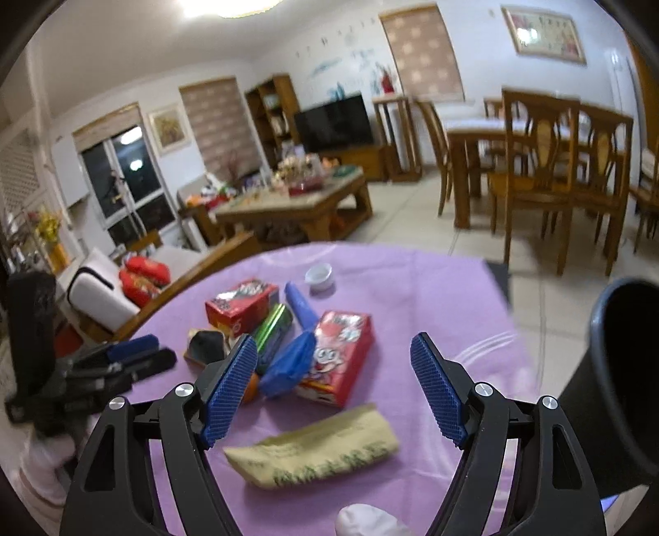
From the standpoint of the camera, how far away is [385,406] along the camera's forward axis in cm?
20.6

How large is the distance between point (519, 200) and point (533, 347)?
2.406ft

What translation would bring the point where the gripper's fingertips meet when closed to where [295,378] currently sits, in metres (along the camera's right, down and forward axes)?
(-0.030, 0.045, 0.064)

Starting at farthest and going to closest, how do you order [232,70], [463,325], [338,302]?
1. [232,70]
2. [338,302]
3. [463,325]

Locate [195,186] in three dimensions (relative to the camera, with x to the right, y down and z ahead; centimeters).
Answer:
(-193.3, -128.0, 312.1)

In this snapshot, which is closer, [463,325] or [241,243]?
[463,325]

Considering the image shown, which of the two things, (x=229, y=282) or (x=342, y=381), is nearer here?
(x=342, y=381)

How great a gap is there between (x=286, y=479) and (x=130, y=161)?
3.891 metres

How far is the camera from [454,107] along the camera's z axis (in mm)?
2411

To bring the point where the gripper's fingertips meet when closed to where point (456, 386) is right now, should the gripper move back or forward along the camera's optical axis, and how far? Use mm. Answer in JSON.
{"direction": "back", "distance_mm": 51}

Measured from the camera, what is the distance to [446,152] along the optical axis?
176.1cm

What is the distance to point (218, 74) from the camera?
2.916 meters

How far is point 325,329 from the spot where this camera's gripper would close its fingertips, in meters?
0.119

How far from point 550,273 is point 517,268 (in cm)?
23.8

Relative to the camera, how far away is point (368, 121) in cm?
280.6

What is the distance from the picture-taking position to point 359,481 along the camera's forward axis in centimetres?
15.2

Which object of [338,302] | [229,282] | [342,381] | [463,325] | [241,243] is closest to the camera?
[342,381]

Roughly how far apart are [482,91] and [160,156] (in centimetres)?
426.3

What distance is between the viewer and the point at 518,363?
0.186 metres

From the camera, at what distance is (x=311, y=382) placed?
202 millimetres

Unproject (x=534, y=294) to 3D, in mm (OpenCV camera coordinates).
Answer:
(1110, 96, 1073)

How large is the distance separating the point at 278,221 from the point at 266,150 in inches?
113.47

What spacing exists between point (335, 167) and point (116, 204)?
9.313 ft

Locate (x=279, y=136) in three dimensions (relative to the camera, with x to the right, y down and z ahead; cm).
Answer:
(-85.0, -230.2, 370.3)

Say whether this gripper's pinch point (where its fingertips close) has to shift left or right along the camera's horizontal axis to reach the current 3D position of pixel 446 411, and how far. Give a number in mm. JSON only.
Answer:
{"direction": "right", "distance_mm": 41}

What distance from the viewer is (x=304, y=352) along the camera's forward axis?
0.206 meters
